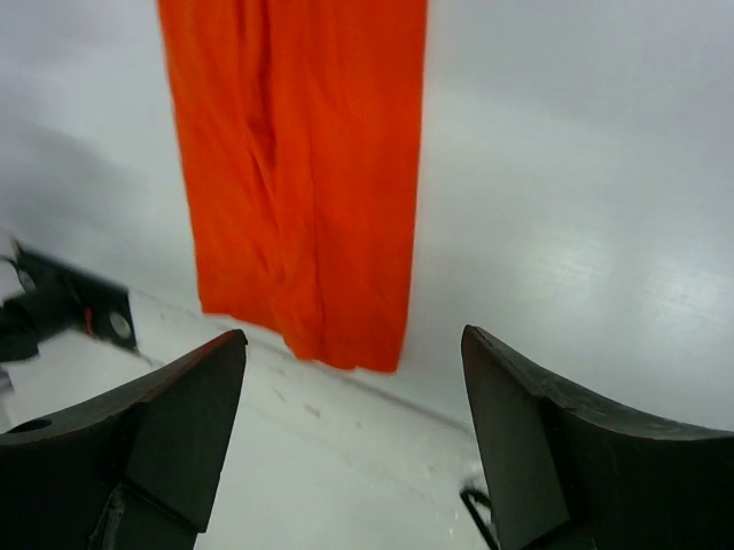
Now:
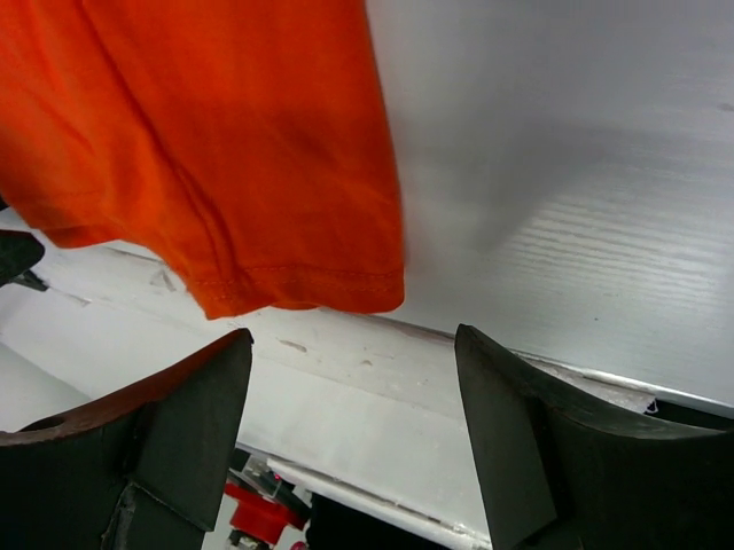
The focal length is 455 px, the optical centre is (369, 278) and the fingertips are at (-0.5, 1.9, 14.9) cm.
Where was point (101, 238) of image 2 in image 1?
[234, 314]
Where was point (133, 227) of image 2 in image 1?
[278, 311]
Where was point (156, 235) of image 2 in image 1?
[289, 315]
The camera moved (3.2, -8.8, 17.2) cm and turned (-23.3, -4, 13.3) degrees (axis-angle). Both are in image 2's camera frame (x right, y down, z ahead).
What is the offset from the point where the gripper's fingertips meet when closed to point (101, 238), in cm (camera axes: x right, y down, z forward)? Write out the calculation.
Same point in image 1: (234, 314)
Lens distortion: small
With the camera's turn undone = (234, 314) rotated by (23.3, 4, -13.3) degrees = (254, 154)
Shift in x = 254 - 101 = 153 px
Pixels from centre = 254 - 369 = -115 px
Depth = (focal length * move right - pixels from centre * move ahead) / shift = (455 * 3.2 - (-115) * 17.2) / 153 = (1456 - (-1978)) / 153 = 3434 / 153 = 22.4 cm
Right of the camera = (x - centre x) * depth / focal length = (101 - 369) * 22.4 / 455 = -13.2 cm
Down from the camera = (y - centre y) * depth / focal length = (238 - 278) * 22.4 / 455 = -2.0 cm
Offset = (right, down, depth) - fingertips = (-13.2, -2.0, 22.4) - (-0.5, 1.9, 14.9) = (-12.7, -3.9, 7.5) cm
Between the fingers? no
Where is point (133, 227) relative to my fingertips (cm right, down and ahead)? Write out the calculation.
Same point in image 1: (278, 311)
Lens distortion: small
With the camera's turn undone = (278, 311) rotated by (23.3, 4, -13.3) degrees = (296, 140)
Shift in x = 296 - 133 = 163 px
Pixels from centre = 296 - 369 = -73 px
Depth = (focal length * move right - pixels from centre * move ahead) / shift = (455 * 3.2 - (-73) * 17.2) / 163 = (1456 - (-1255.6)) / 163 = 2711.6 / 163 = 16.6 cm
Right of the camera = (x - centre x) * depth / focal length = (133 - 369) * 16.6 / 455 = -8.6 cm
Down from the camera = (y - centre y) * depth / focal length = (227 - 278) * 16.6 / 455 = -1.9 cm
Offset = (right, down, depth) - fingertips = (-8.6, -1.9, 16.6) - (-0.5, 1.9, 14.9) = (-8.1, -3.8, 1.7) cm
Between the fingers? no
